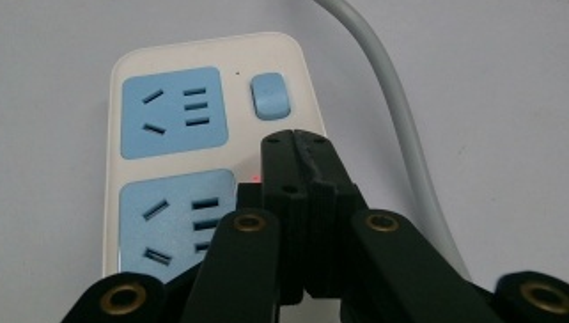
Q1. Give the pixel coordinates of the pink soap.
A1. I can't find the pink soap in this picture.

